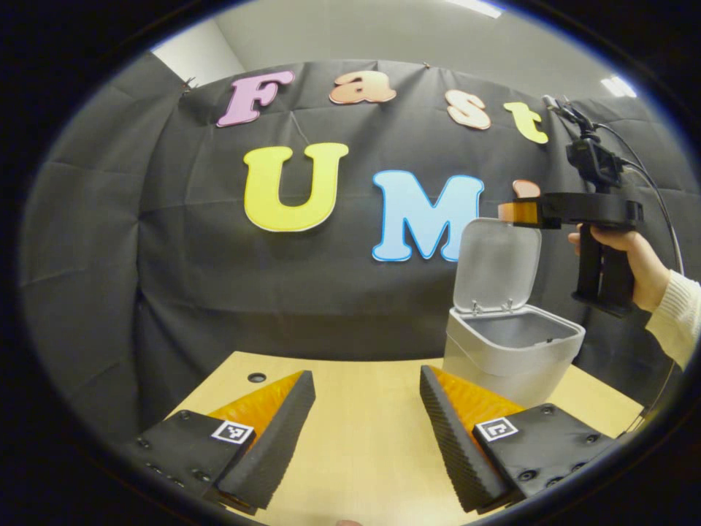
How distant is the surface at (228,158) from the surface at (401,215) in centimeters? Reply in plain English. They're about 65.0 cm apart.
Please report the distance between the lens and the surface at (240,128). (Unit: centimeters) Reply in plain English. 67.2 cm.
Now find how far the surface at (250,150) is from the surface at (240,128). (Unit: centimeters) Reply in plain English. 13.9 cm
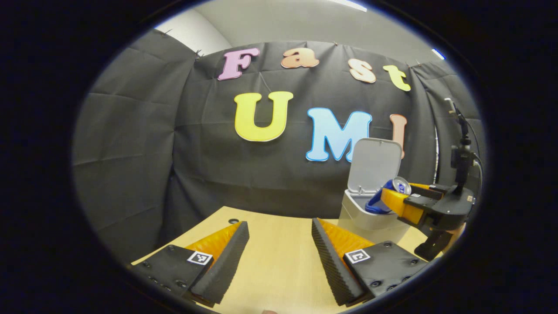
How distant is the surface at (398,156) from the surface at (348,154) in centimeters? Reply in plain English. They're about 30.0 cm apart.
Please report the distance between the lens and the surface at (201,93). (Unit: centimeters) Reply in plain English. 78.5 cm.
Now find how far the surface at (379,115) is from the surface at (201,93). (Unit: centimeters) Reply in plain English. 118.7 cm
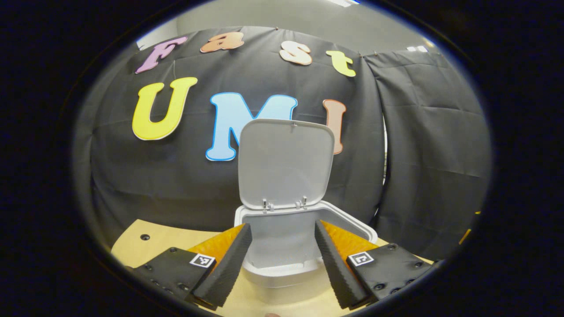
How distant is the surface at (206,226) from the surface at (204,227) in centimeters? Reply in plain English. They're about 1.5 cm apart.
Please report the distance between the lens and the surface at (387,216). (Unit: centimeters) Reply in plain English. 53.5 cm.
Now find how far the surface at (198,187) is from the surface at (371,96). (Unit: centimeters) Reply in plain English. 107.4 cm
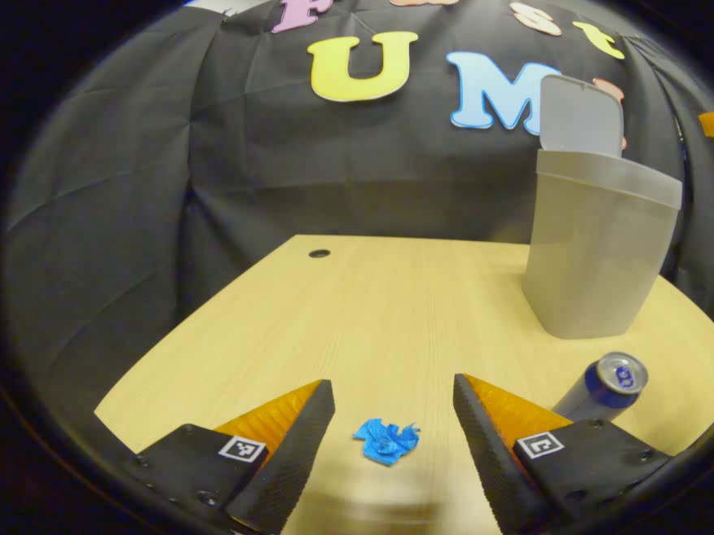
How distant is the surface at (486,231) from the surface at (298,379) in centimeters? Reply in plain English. They're about 71.0 cm apart.
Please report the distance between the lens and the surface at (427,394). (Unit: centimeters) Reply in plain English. 26.3 cm.
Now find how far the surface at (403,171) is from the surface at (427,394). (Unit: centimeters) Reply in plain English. 67.4 cm
